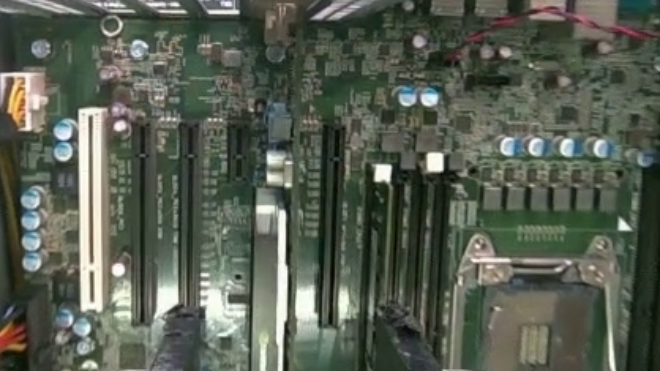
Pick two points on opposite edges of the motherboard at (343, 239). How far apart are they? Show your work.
True size ≈ 27.4 cm
Edge pixels: (24, 269), (642, 212)
Size in pixels = √((642 - 24)² + (269 - 212)²) = 621 px
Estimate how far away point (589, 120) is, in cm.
27.2
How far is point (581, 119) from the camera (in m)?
0.272
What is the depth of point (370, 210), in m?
0.272
